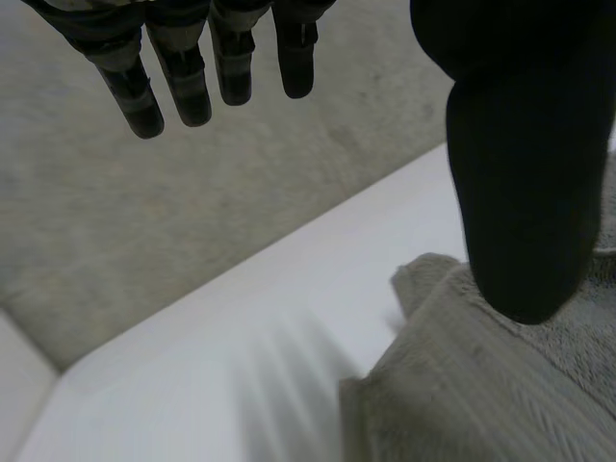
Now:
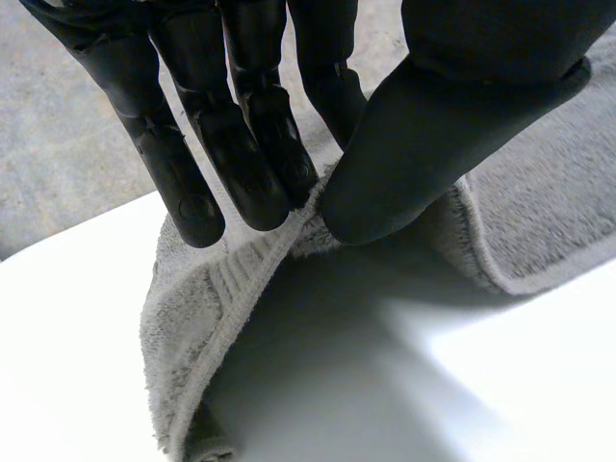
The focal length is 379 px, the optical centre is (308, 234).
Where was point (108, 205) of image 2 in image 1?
[158, 305]
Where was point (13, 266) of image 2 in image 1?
[76, 389]
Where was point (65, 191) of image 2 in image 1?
[116, 297]
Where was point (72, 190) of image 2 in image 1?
[123, 295]
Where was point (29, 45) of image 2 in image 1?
[78, 165]
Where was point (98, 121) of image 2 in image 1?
[144, 226]
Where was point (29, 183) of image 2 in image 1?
[82, 294]
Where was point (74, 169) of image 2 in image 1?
[124, 275]
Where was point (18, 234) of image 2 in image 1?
[73, 345]
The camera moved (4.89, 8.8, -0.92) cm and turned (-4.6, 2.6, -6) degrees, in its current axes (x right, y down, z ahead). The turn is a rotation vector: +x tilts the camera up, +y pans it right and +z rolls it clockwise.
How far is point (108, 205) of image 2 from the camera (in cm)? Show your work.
Match in image 1: (158, 305)
Lens distortion: small
With the camera's turn undone = (158, 305) rotated by (4.6, -2.6, 6) degrees = (134, 258)
Parallax in y = 258 - 205 = 53 px
Pixels from centre = 258 - 234 = 24 px
Depth = (focal length · move down - pixels from centre · move ahead) / parallax = (379 · 8.8 - 24 · (-0.92)) / 53 = (3335.2 - (-22.08)) / 53 = 3357.28 / 53 = 63.3 cm
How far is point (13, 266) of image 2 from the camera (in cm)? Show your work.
Match in image 1: (76, 389)
Lens distortion: small
With the camera's turn undone = (76, 389) rotated by (4.6, -2.6, 6) degrees = (45, 333)
Parallax in y = 333 - 266 = 67 px
Pixels from centre = 333 - 234 = 99 px
Depth = (focal length · move down - pixels from centre · move ahead) / parallax = (379 · 8.8 - 99 · (-0.92)) / 67 = (3335.2 - (-91.08)) / 67 = 3426.28 / 67 = 51.1 cm
